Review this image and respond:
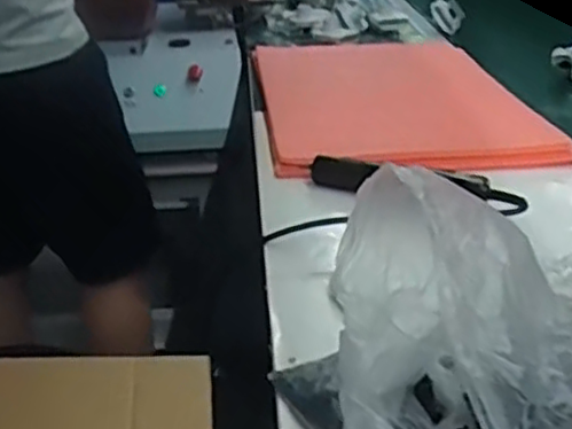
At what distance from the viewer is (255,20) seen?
66.78 inches

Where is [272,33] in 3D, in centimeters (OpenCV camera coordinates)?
(-2.9, -38.2, 164.6)

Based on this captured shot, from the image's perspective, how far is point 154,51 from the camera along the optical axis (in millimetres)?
1540

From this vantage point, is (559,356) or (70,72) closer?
(559,356)

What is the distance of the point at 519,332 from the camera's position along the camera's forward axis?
0.42 meters

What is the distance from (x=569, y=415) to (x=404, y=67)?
92.1 cm

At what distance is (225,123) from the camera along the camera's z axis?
148.7 cm

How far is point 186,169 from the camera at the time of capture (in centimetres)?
146.6

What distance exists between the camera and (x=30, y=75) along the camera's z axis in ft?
3.94

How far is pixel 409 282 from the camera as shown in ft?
1.65

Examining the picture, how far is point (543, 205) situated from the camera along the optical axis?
0.85 m

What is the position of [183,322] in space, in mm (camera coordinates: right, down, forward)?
(-219, 233, 1661)

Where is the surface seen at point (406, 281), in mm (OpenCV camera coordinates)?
(77, 43, 501)

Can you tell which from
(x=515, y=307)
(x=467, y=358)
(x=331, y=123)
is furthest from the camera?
(x=331, y=123)

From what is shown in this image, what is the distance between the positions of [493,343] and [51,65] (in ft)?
3.21

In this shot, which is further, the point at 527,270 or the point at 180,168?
the point at 180,168

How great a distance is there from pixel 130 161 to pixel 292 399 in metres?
0.89

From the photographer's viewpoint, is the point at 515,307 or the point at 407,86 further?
the point at 407,86

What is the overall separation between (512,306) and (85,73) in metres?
0.99

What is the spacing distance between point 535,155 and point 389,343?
0.52 m

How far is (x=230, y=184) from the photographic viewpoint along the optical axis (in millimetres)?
1550

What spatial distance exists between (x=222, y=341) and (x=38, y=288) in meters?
0.43

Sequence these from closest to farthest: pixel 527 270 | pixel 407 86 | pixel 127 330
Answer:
1. pixel 527 270
2. pixel 407 86
3. pixel 127 330
